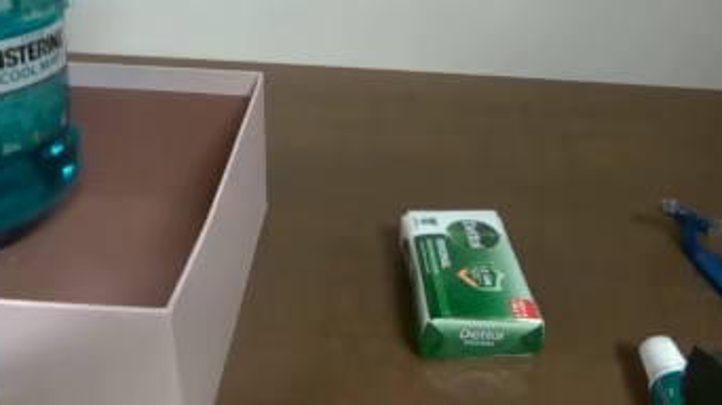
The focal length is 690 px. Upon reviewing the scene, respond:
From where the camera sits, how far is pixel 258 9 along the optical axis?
0.597m

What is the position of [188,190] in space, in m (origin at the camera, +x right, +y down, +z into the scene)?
(-0.107, -0.008, 0.421)

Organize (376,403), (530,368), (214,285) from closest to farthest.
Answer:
1. (214,285)
2. (376,403)
3. (530,368)

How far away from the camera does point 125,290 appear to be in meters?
0.362

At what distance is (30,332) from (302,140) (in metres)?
0.305

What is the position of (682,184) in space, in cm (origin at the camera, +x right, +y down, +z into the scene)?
(22.0, -1.3, 48.2)

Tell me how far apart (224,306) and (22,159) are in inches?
4.66

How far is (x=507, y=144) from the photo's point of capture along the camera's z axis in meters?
0.516

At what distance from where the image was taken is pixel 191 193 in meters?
0.422

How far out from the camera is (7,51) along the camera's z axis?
281 millimetres

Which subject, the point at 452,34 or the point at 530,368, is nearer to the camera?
the point at 530,368

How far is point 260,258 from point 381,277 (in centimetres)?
6.8

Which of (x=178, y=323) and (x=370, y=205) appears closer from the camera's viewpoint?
(x=178, y=323)

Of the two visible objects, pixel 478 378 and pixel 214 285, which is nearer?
pixel 214 285

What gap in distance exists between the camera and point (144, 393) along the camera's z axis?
236mm

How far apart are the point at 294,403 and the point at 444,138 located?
0.269m

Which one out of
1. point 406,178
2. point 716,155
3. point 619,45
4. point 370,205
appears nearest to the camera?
point 370,205

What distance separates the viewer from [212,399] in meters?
0.296

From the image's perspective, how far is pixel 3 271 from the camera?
368 mm

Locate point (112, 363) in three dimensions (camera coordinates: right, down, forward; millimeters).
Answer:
(-83, 53, 228)

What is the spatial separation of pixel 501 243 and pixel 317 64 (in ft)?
1.046

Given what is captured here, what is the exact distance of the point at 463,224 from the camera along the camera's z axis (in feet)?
1.234

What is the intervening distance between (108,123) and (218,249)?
0.156 m
